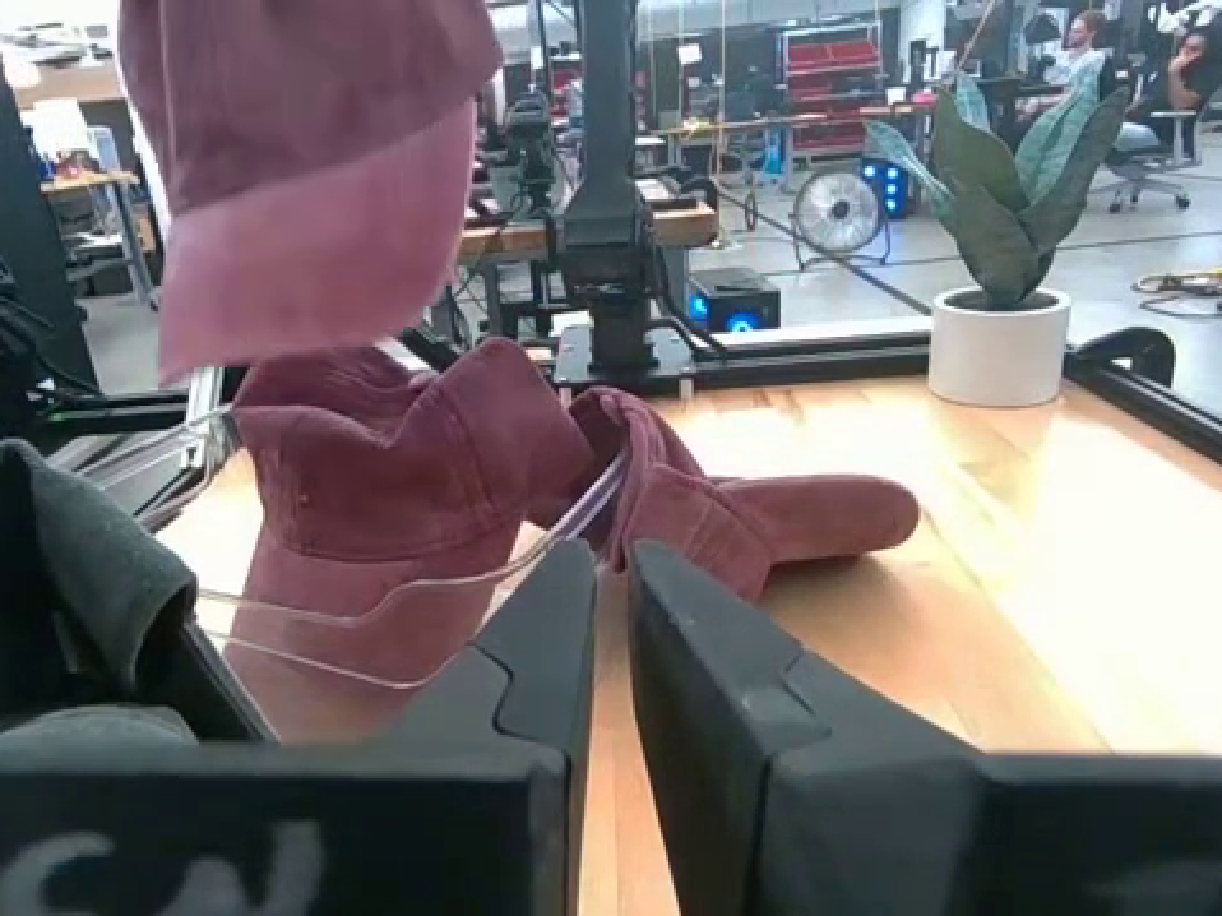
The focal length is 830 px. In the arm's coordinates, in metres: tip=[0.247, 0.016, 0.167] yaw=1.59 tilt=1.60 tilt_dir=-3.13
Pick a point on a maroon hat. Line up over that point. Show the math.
Maroon hat: at (743, 524)
Going straight down, the gripper lands: below the picture
Error right in the picture ~ 0.084 m
Error up in the picture ~ 0.266 m
Picture right, in the arm's axes = (cos(yaw), sin(yaw)) = (cos(1.59), sin(1.59)) = (-0.019, 1.000)
Picture up, in the arm's axes = (-sin(yaw), cos(yaw)) = (-1.000, -0.019)
Move = error right * picture right + error up * picture up = 0.084 * (-0.019, 1.000) + 0.266 * (-1.000, -0.019) = (-0.268, 0.079) m
Target = tip + move = (0.247, 0.016) + (-0.268, 0.079) = (-0.021, 0.095) m
Distance to move = sqrt((-0.268)**2 + 0.079**2) = 0.279 m
Lined up before the move (within 0.02 m)? 0.279 >= 0.02, so no
